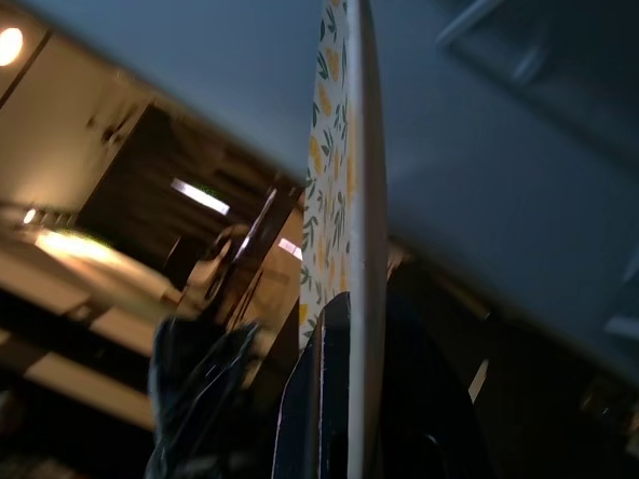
* **the point at (213, 39) distance from the point at (630, 356) (cm):** 37.6
* **the point at (438, 438) vs the point at (213, 39) nearer:** point at (438, 438)
* **camera range to the point at (623, 160) (cm):** 32.4
* **the point at (239, 5) to the point at (438, 438) dist (cm):** 27.7
* **the point at (239, 5) depth (cm):** 26.6
